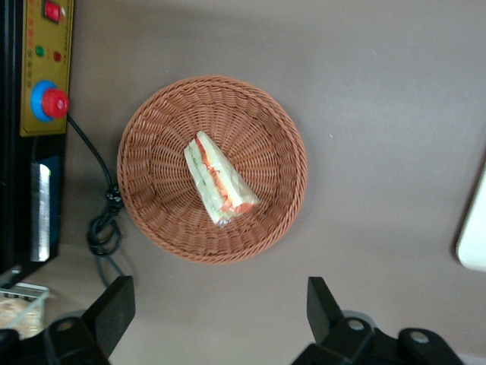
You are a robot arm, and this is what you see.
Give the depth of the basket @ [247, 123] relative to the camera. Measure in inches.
18.5
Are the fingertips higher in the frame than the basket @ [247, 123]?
no
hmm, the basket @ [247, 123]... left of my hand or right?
right
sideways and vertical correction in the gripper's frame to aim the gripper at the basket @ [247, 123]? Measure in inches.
0.7 to the right / 3.9 up
